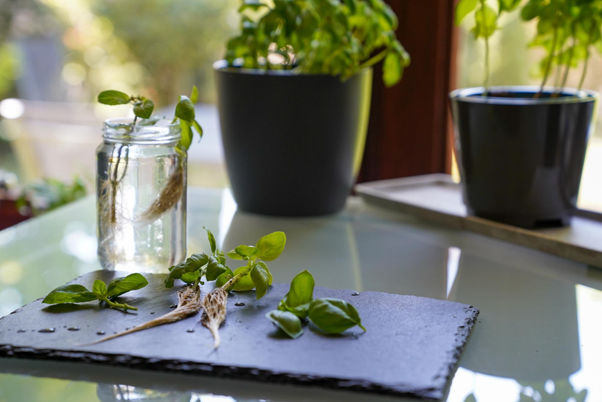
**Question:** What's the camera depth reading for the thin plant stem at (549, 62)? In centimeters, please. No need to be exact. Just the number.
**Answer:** 101

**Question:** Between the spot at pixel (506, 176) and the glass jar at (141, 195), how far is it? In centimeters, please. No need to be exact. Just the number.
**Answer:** 38

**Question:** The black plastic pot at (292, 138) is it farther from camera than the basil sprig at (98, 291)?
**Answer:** Yep.

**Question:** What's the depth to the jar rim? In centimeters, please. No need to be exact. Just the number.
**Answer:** 82

